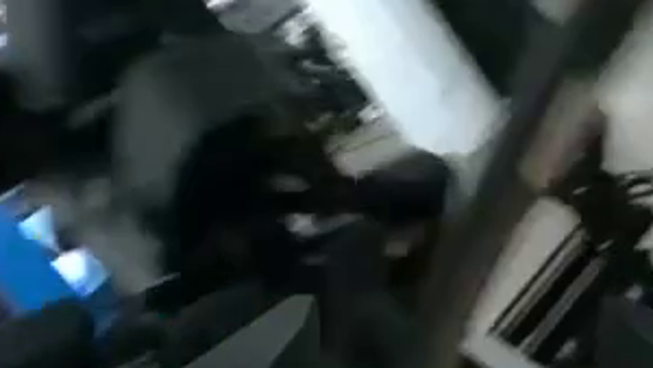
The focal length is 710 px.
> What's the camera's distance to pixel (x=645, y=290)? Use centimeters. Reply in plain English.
Maybe 69.6 cm.
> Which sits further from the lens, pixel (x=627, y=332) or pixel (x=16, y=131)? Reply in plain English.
Farther: pixel (x=16, y=131)
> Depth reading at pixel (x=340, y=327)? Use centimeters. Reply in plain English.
It's 21.3 cm away.
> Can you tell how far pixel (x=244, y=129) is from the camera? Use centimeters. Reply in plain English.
I'd estimate 20.9 cm.
